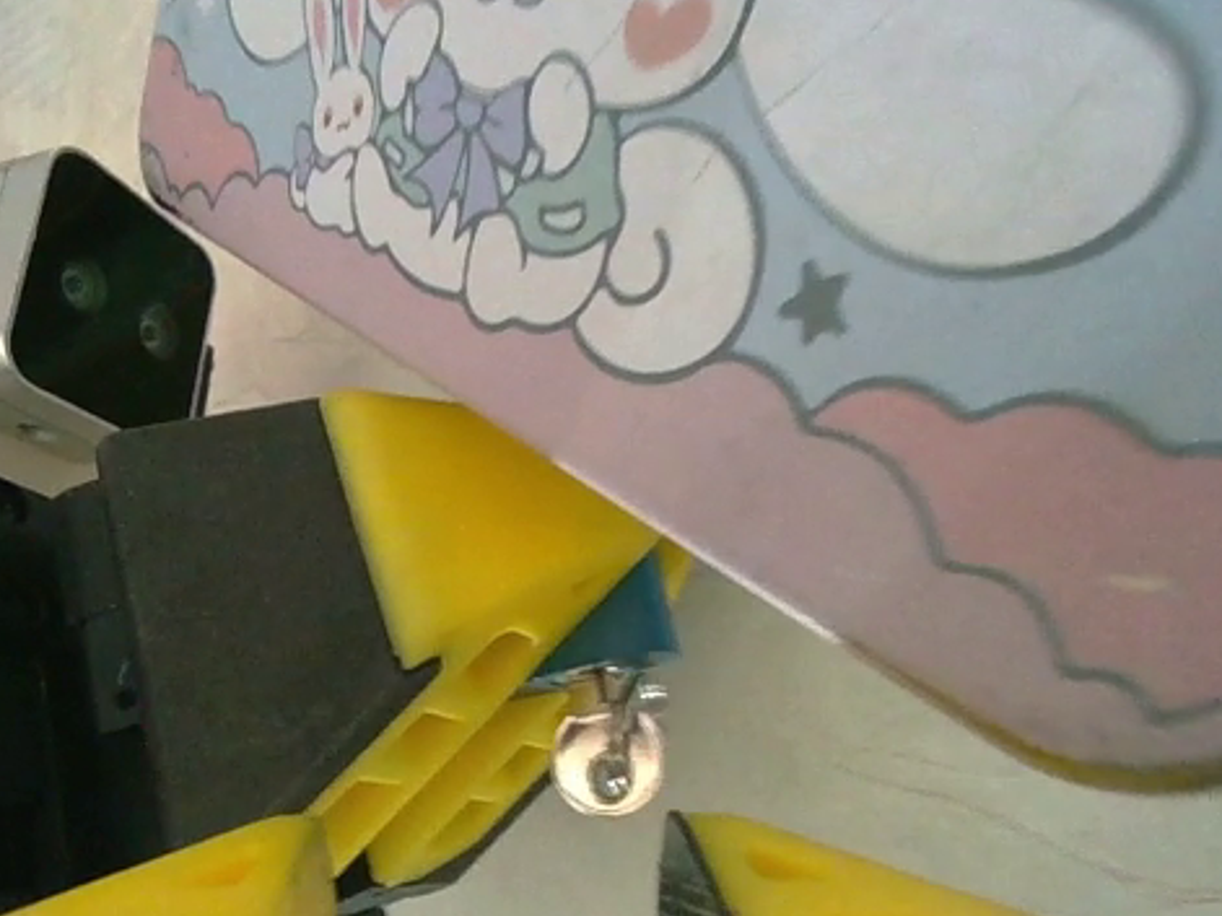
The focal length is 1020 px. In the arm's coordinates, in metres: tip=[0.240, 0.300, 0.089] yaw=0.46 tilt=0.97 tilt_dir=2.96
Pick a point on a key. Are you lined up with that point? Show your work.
Key: at (603, 759)
Where the gripper would land if it went straight down: (922, 748)
Error right in the image ≈ -0.013 m
Error up in the image ≈ 0.004 m
Image right, in the arm's axes = (cos(yaw), sin(yaw)) = (cos(0.46), sin(0.46)) = (0.896, 0.444)
Image up, in the arm's axes = (-sin(yaw), cos(yaw)) = (-0.444, 0.896)
Move = error right * image right + error up * image up = -0.013 * (0.896, 0.444) + 0.004 * (-0.444, 0.896) = (-0.013, -0.002) m
New position = tip + move = (0.240, 0.300) + (-0.013, -0.002) = (0.227, 0.298) m
Distance to move = sqrt((-0.013)^2 + (-0.002)^2) = 0.013 m
Lined up (within 0.02 m)? 0.013 < 0.02, so yes
